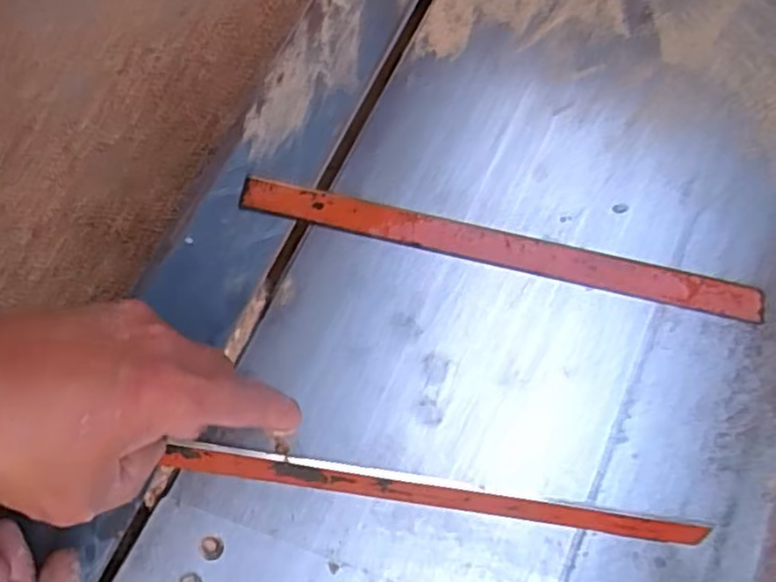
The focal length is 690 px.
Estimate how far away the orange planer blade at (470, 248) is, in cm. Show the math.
Opposite edges: (241, 189), (764, 308)
Physical span ≈ 31.3 cm
Span in the image = √((764 − 241)² + (308 − 189)²) = 536 px
Depth = focal length × physical span / span in the image = 690 × 31.3 / 536 = 40.3 cm
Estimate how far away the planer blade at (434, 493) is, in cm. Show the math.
Opposite edges: (163, 452), (708, 535)
Physical span ≈ 27.8 cm
Span in the image = √((708 − 163)² + (535 − 452)²) = 551 px
Depth = focal length × physical span / span in the image = 690 × 27.8 / 551 = 34.8 cm
